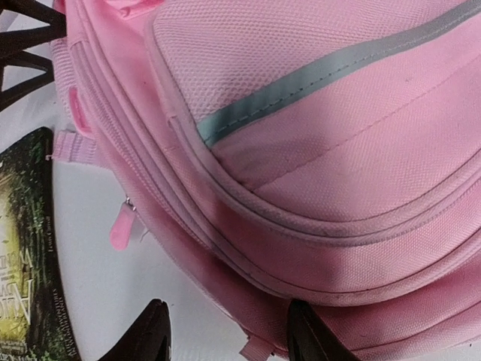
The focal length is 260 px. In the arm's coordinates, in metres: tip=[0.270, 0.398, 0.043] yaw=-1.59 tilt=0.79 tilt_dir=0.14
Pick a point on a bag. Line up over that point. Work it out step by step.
Bag: pixel (291, 143)
Spot straight below the gripper: (241, 309)
Error right in the image: about 0.021 m
Error up in the image: about 0.056 m
Image right, in the arm's axes = (cos(yaw), sin(yaw)) = (cos(-1.59), sin(-1.59)) = (-0.019, -1.000)
Image up, in the arm's axes = (-sin(yaw), cos(yaw)) = (1.000, -0.019)
Move = error right * image right + error up * image up = 0.021 * (-0.019, -1.000) + 0.056 * (1.000, -0.019) = (0.056, -0.022) m
New position = tip + move = (0.270, 0.398) + (0.056, -0.022) = (0.326, 0.376) m
Distance to move = sqrt(0.056^2 + (-0.022)^2) = 0.060 m
Lined up to begin with (within 0.02 m)? 0.060 >= 0.02, so no
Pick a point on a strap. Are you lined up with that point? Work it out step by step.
Strap: pixel (72, 148)
Spot straight below the gripper: (241, 309)
Error right in the image: about -0.143 m
Error up in the image: about 0.101 m
Image right, in the arm's axes = (cos(yaw), sin(yaw)) = (cos(-1.59), sin(-1.59)) = (-0.019, -1.000)
Image up, in the arm's axes = (-sin(yaw), cos(yaw)) = (1.000, -0.019)
Move = error right * image right + error up * image up = -0.143 * (-0.019, -1.000) + 0.101 * (1.000, -0.019) = (0.104, 0.141) m
New position = tip + move = (0.270, 0.398) + (0.104, 0.141) = (0.374, 0.539) m
Distance to move = sqrt(0.104^2 + 0.141^2) = 0.175 m
Lined up (within 0.02 m)? 0.175 >= 0.02, so no
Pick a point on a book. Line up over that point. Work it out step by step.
Book: pixel (35, 327)
Spot straight below the gripper: (241, 309)
Error right in the image: about -0.159 m
Error up in the image: about -0.044 m
Image right, in the arm's axes = (cos(yaw), sin(yaw)) = (cos(-1.59), sin(-1.59)) = (-0.019, -1.000)
Image up, in the arm's axes = (-sin(yaw), cos(yaw)) = (1.000, -0.019)
Move = error right * image right + error up * image up = -0.159 * (-0.019, -1.000) + (-0.044) * (1.000, -0.019) = (-0.041, 0.160) m
New position = tip + move = (0.270, 0.398) + (-0.041, 0.160) = (0.229, 0.558) m
Distance to move = sqrt((-0.041)^2 + 0.160^2) = 0.165 m
Lined up to begin with (within 0.02 m)? 0.165 >= 0.02, so no
